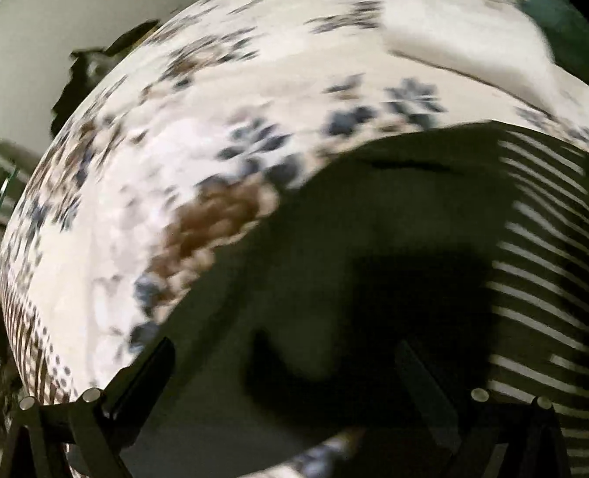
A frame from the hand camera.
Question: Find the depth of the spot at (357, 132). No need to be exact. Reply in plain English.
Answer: 235 mm or so.

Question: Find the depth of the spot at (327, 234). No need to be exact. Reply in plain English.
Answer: 193 mm or so.

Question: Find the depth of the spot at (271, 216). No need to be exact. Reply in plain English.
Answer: 214 mm or so.

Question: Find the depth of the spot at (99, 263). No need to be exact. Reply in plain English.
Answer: 244 mm or so.

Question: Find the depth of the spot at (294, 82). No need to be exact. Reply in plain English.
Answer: 282 mm or so.

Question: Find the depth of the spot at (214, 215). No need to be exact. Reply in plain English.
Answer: 232 mm or so.

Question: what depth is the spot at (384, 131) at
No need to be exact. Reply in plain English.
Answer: It's about 230 mm away.

